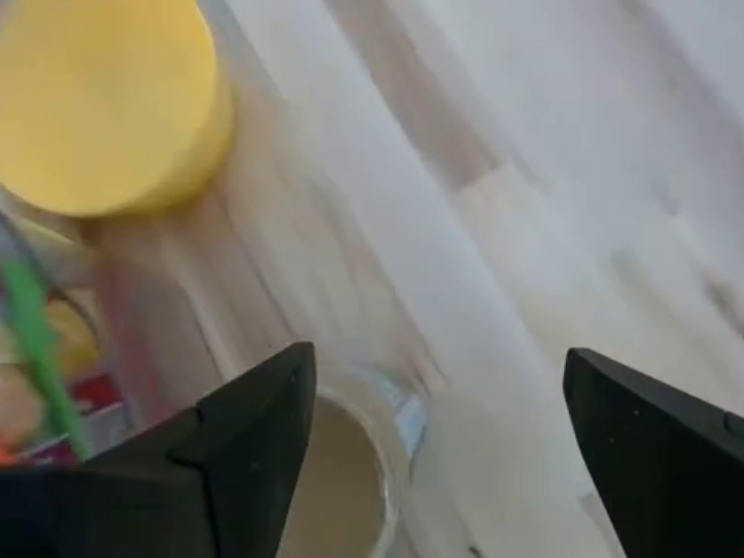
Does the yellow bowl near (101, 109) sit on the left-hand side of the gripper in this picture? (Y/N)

Y.

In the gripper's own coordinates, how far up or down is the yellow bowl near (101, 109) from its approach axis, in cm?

4.9 centimetres up.

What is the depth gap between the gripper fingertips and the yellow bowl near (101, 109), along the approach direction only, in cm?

15.5 centimetres.

